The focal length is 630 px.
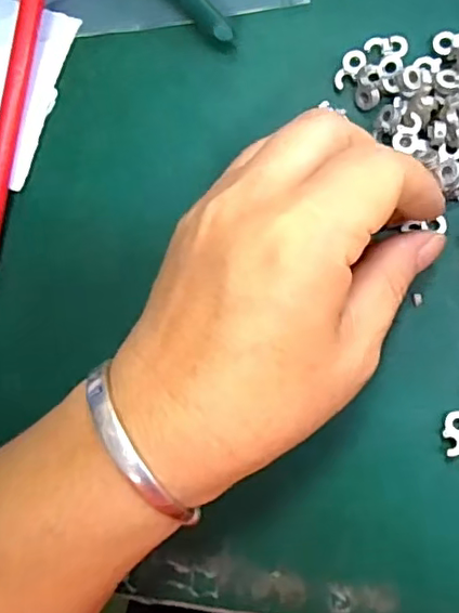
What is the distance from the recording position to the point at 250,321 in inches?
6.39

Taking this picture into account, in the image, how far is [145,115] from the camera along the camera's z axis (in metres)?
0.243

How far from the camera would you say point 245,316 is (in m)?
0.163

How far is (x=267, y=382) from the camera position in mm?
167

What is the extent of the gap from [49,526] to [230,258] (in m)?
0.089

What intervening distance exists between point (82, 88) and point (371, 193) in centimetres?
13.8

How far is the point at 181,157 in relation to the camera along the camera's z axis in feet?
0.778

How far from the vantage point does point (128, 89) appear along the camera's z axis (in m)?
0.245

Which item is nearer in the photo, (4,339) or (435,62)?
(435,62)

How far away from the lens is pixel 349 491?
229mm

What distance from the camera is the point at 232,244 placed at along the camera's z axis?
166 mm

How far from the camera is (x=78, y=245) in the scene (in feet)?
0.810

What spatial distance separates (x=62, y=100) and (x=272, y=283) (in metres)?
0.141

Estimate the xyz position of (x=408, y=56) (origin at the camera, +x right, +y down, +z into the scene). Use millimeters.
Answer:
(66, -92, 227)

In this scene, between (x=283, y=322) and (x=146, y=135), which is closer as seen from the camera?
(x=283, y=322)

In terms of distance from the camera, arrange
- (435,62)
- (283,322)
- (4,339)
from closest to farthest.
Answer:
1. (283,322)
2. (435,62)
3. (4,339)

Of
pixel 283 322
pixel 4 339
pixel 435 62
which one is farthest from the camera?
pixel 4 339

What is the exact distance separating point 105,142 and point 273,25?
0.079 m

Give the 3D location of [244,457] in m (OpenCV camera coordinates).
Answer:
(0.004, 0.040, 0.173)

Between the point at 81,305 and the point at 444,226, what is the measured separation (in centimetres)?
13.9

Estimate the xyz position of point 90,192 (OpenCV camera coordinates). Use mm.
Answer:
(-54, -45, 246)

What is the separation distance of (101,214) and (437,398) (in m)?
0.142
